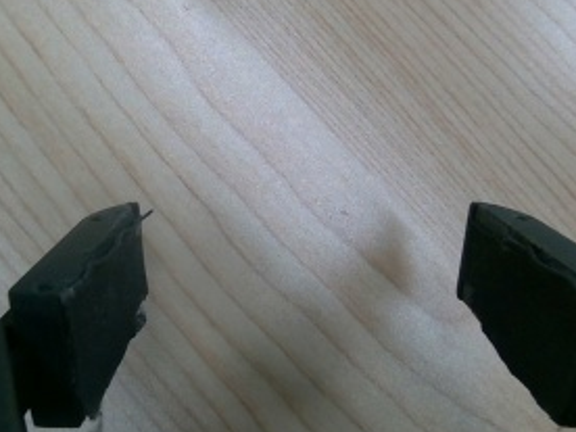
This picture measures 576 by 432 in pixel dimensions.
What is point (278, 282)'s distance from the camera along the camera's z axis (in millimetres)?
120

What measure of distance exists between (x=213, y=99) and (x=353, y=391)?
0.086m

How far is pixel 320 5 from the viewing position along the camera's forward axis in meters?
0.127

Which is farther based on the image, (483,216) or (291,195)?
(291,195)

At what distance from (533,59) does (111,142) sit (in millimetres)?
123

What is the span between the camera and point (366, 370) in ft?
0.398

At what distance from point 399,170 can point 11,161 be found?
0.103 meters

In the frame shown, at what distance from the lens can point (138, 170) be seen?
0.117 metres

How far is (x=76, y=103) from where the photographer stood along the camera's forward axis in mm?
116

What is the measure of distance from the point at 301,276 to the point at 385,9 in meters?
0.080

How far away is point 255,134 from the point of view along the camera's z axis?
122 mm

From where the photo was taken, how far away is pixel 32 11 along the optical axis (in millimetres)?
116

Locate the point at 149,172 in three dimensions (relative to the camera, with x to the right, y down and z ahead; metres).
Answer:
(-0.036, -0.011, 0.117)

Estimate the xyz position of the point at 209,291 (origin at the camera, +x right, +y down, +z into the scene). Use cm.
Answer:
(-2.0, 1.9, 11.7)

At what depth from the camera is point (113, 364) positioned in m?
0.077

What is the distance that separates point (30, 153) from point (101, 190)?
0.021m

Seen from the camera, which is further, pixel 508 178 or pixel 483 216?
pixel 508 178

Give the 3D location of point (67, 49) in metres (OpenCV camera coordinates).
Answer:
(-0.059, -0.044, 0.116)

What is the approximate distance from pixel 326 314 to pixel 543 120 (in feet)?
0.278

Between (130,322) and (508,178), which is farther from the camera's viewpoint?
(508,178)

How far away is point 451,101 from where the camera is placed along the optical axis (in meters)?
0.131
